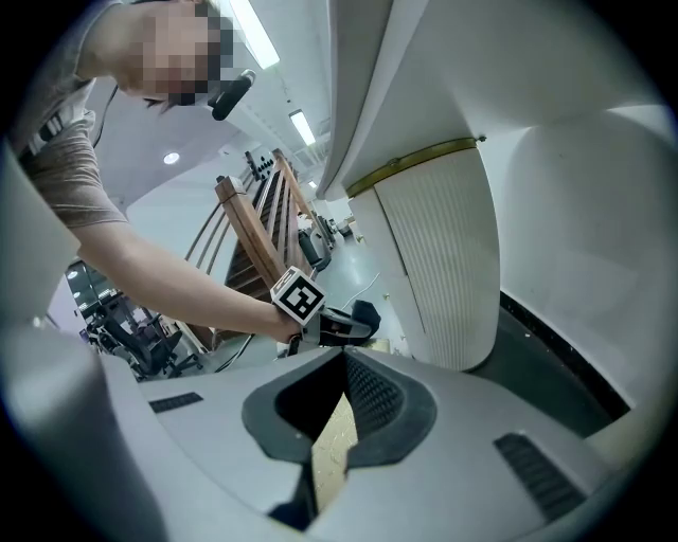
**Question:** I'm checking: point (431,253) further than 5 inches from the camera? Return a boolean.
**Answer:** true

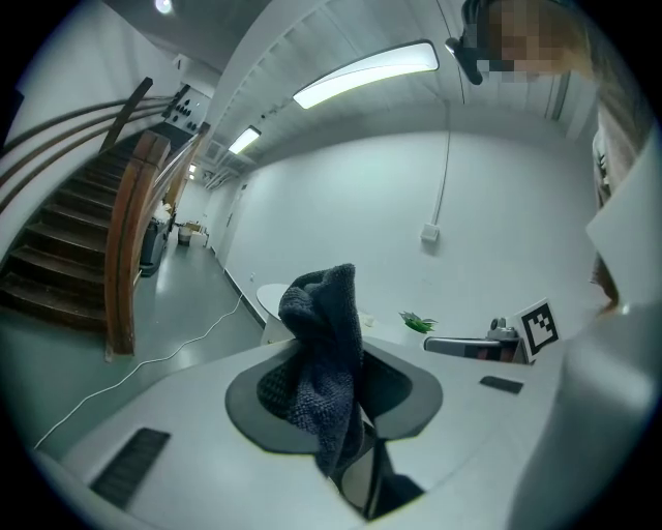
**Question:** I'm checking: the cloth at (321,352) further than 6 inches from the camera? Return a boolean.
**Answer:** false

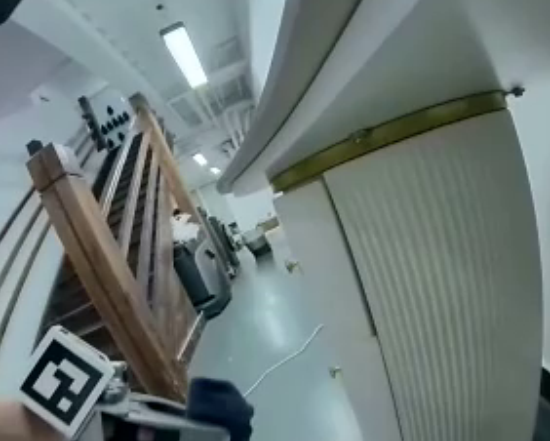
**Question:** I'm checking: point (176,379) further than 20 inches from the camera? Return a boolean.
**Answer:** true

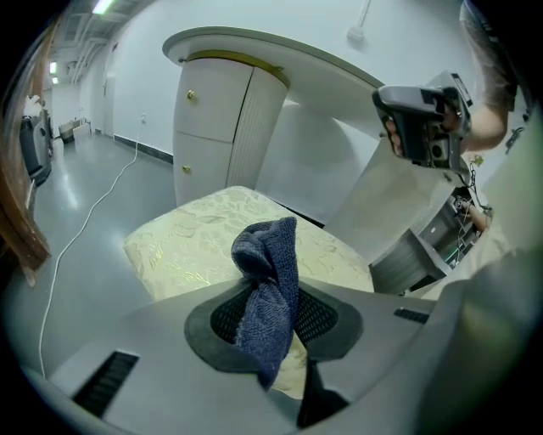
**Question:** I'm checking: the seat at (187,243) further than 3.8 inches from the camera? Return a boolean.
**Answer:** true

